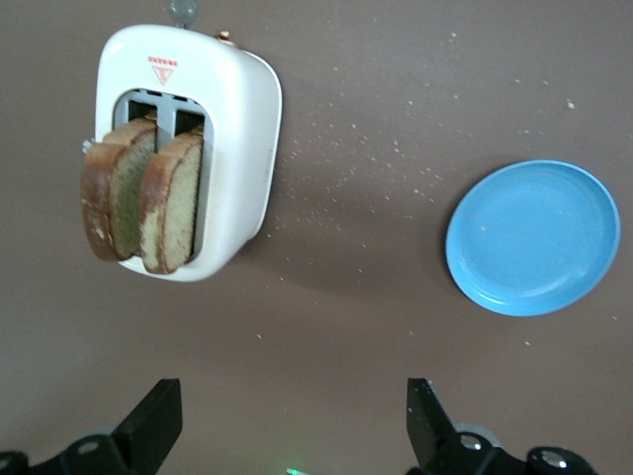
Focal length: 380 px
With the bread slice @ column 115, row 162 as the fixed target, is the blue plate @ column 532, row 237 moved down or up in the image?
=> up
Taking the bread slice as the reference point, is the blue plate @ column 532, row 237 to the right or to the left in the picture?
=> right
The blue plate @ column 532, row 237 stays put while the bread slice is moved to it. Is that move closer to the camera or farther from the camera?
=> farther
